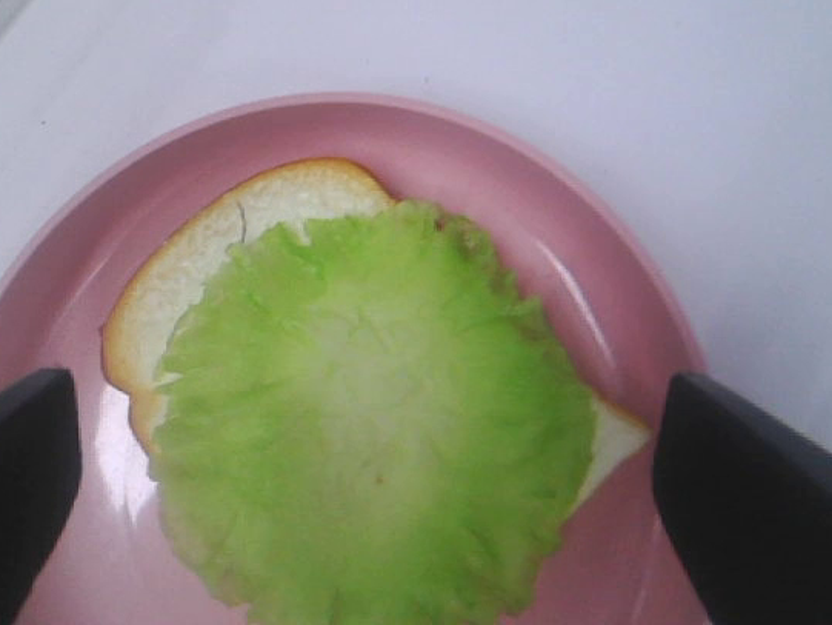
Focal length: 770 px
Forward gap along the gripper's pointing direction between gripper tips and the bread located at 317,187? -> 4.5 inches
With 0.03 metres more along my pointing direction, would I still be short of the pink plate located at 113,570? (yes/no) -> yes
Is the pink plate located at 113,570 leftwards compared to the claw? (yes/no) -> yes
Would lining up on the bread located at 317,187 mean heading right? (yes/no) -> no
